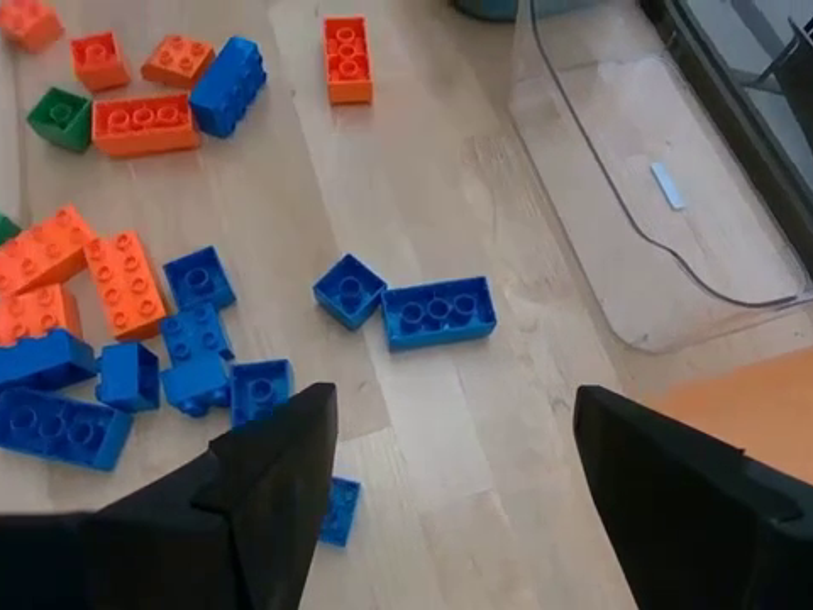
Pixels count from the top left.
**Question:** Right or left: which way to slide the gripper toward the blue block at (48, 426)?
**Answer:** left

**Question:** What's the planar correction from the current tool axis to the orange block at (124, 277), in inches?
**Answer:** 7.1 in to the left, 1.6 in down

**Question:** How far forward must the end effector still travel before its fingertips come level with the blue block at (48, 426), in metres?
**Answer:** roughly 0.155 m

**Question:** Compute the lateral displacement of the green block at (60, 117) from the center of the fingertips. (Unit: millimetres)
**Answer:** 249 mm to the left

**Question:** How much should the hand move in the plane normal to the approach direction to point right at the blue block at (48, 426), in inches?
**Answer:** 8.1 in to the left, 4.2 in down

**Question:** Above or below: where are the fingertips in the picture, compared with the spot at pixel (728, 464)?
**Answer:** above

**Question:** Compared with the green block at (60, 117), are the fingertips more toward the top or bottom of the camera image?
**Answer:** bottom

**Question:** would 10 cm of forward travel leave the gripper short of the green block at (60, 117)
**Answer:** yes

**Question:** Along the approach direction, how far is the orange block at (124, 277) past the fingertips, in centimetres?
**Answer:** roughly 21.5 cm

